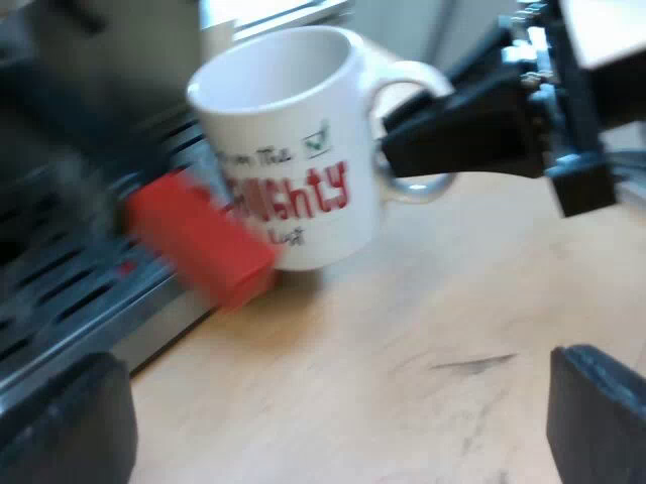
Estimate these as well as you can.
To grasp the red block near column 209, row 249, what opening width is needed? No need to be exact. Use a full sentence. The width across the red block near column 209, row 249 works out to 2 cm.
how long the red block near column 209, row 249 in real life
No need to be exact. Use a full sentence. End to end, the red block near column 209, row 249 spans about 5 cm.
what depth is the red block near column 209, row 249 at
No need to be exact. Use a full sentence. The camera sees the red block near column 209, row 249 at a depth of 18 cm.
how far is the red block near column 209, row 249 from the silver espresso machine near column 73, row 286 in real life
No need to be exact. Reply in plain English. Straight-line distance, the silver espresso machine near column 73, row 286 to the red block near column 209, row 249: 18 cm.
